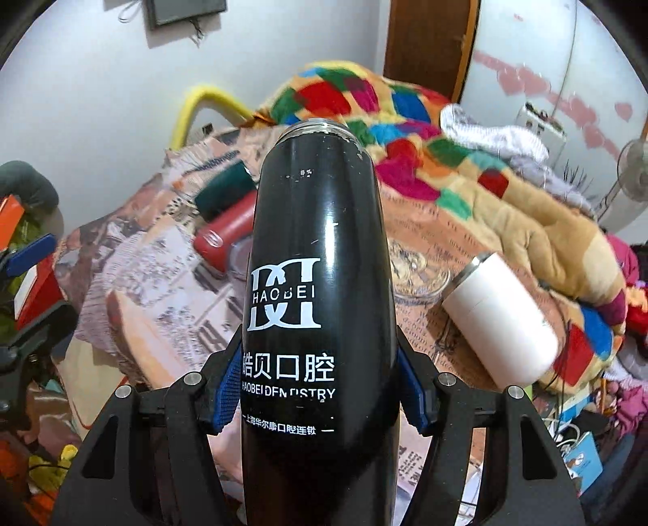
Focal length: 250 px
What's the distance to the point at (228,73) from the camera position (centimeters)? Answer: around 103.9 centimeters
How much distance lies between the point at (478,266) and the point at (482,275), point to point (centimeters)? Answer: around 1.0 centimeters
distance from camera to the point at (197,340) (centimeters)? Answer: around 25.7 centimeters
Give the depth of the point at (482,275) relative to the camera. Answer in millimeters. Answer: around 197 millimeters
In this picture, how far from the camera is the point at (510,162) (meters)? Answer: around 0.495 meters
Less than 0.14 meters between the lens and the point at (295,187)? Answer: yes
